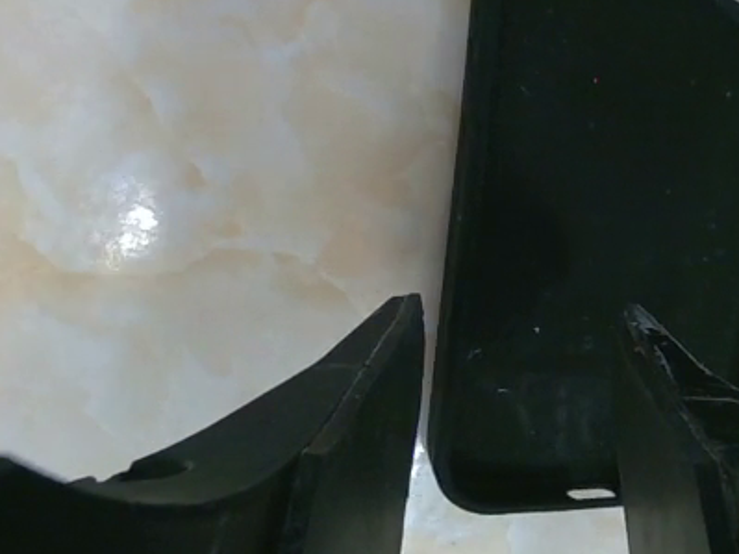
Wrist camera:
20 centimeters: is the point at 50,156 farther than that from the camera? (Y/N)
N
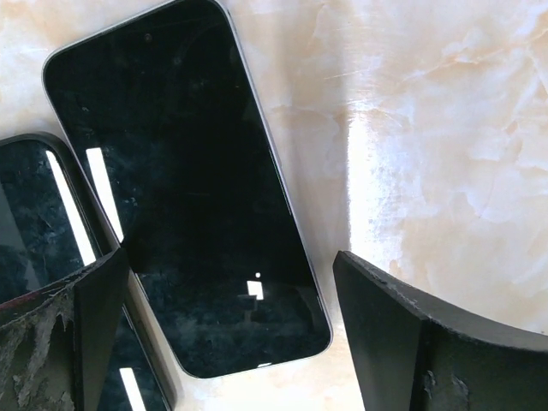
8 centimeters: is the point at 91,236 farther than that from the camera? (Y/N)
Y
